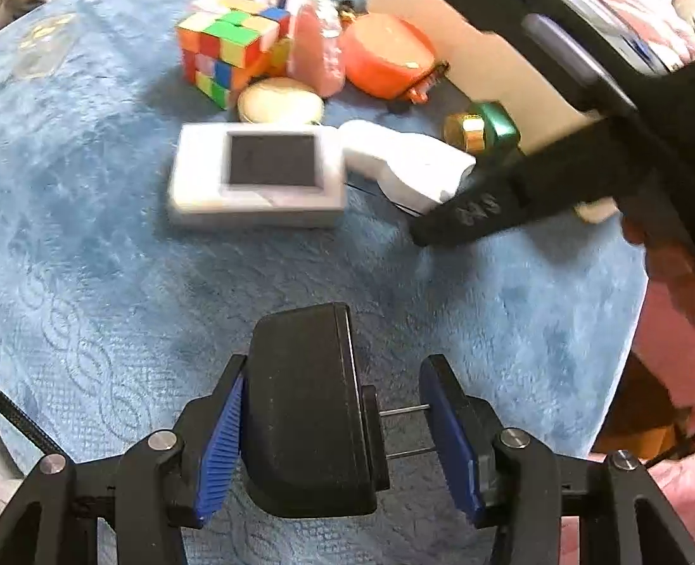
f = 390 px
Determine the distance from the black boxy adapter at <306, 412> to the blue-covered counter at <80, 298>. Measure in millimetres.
Looks like 153 mm.

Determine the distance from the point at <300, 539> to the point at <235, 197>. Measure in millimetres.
Looks like 166 mm.

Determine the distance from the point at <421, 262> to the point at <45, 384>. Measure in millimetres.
Looks like 213 mm.

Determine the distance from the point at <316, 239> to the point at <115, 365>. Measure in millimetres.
Looks like 124 mm.

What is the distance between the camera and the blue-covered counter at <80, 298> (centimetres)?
Roughly 16.9 cm.

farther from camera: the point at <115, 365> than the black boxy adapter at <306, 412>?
Yes.

